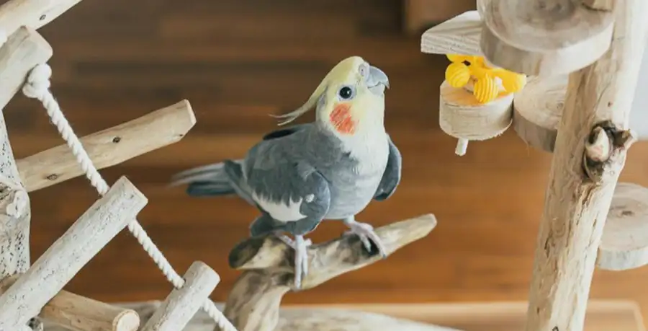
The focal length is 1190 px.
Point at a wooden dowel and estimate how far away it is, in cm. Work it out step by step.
Pixel: (109, 146)
Edges: (21, 177), (194, 116)
Span in the image = sqrt((194 - 21)**2 + (177 - 116)**2) = 183 px
Real span ~ 11.1 cm
Depth = focal length * real span / span in the image = 1190 * 11.1 / 183 = 72.2 cm
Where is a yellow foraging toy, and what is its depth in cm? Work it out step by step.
Pixel: (482, 77)
Edges: (446, 68), (521, 89)
Span in the image = sqrt((521 - 446)**2 + (89 - 68)**2) = 78 px
Real span ~ 5.1 cm
Depth = focal length * real span / span in the image = 1190 * 5.1 / 78 = 77.8 cm
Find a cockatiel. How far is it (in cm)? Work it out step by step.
Pixel: (316, 162)
Edges: (251, 225), (387, 86)
Span in the image = sqrt((387 - 251)**2 + (225 - 86)**2) = 194 px
Real span ~ 12.1 cm
Depth = focal length * real span / span in the image = 1190 * 12.1 / 194 = 74.2 cm
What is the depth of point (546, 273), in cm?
74.3
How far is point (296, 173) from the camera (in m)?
0.742
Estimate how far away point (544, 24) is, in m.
0.628
